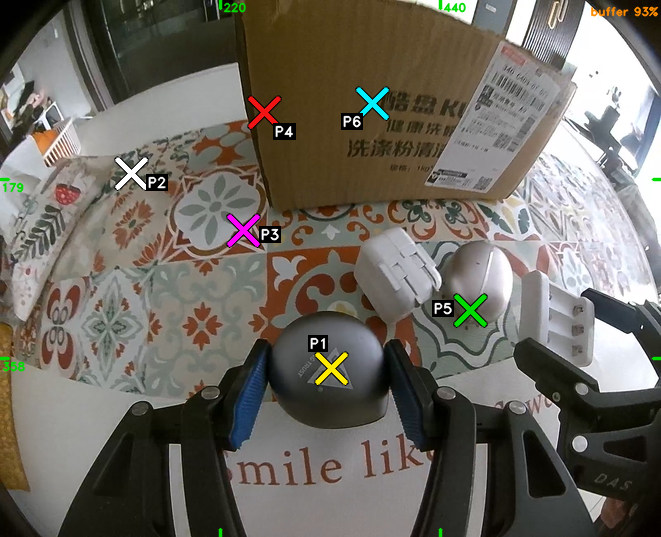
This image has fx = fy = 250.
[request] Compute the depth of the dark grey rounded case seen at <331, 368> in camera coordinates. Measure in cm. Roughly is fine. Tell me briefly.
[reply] 10 cm from the camera.
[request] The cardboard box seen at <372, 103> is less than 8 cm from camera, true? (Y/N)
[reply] N
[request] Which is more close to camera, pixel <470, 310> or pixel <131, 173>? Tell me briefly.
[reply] Pretty sure it's pixel <470, 310>.
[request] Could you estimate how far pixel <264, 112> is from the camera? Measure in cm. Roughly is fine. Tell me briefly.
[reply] Somewhere near 11 cm.
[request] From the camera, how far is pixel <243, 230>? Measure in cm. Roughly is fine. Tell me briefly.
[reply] Roughly 18 cm from the viewpoint.
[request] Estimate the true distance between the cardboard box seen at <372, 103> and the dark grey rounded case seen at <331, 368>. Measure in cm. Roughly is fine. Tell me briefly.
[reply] Approximately 13 cm.
